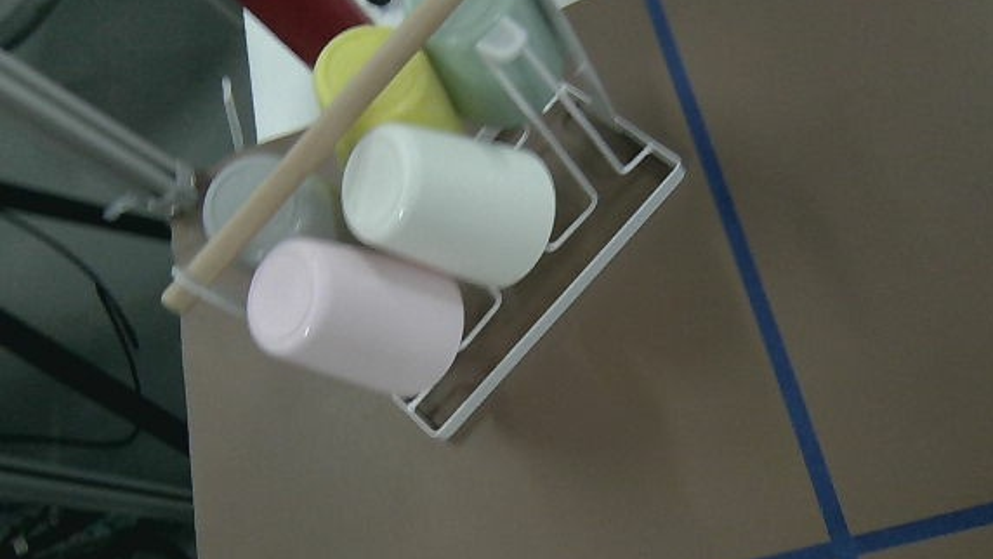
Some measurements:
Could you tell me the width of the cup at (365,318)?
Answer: 0.060 meters
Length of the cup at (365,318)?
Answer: 0.100 meters
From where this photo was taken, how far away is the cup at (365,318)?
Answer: 0.364 meters
